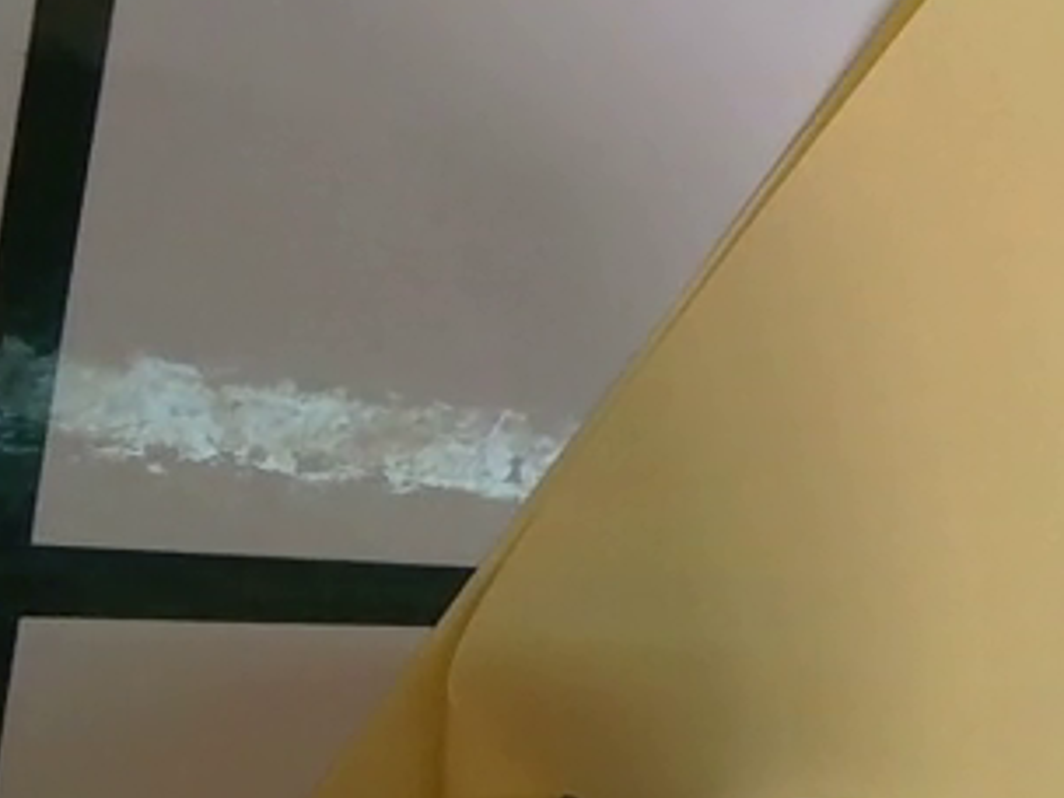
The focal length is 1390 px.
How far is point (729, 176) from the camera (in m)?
0.10
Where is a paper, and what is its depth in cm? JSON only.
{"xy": [1062, 456], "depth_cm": 12.2}
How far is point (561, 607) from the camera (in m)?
0.10
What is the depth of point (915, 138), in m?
0.11
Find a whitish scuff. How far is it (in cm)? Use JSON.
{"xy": [257, 432], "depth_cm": 8.2}
